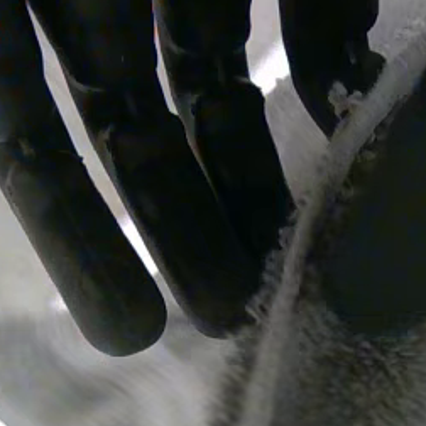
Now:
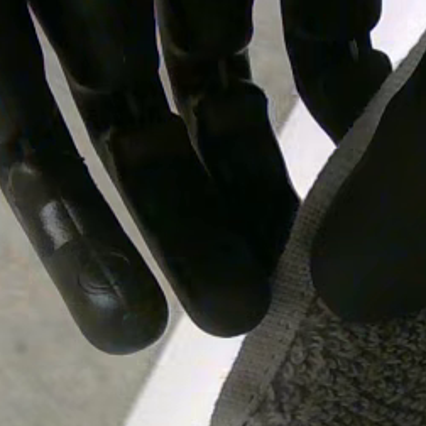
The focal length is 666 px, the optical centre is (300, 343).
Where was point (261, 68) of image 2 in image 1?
hidden
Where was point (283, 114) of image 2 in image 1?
hidden
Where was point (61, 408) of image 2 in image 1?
out of view
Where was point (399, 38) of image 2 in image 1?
hidden
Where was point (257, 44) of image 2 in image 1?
hidden
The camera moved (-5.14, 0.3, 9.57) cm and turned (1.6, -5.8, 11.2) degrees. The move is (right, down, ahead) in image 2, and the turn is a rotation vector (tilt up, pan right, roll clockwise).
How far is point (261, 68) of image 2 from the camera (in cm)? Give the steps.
In image 1: hidden, so can't triangulate
Estimated depth ≈ 58.1 cm
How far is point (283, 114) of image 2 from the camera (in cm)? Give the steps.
In image 1: hidden, so can't triangulate
Estimated depth ≈ 59.1 cm
